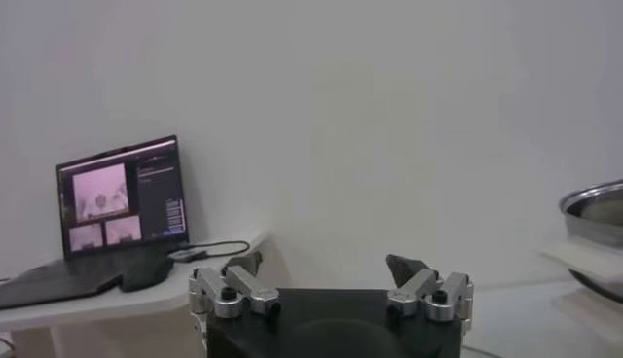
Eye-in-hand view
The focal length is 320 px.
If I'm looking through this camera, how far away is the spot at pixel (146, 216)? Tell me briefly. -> The distance from the camera to the spot at pixel (146, 216) is 76.6 centimetres.
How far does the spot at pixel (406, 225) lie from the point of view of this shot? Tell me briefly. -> The spot at pixel (406, 225) lies at roughly 68.3 centimetres from the camera.
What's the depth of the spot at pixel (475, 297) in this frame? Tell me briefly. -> The z-distance from the camera to the spot at pixel (475, 297) is 63.9 centimetres.
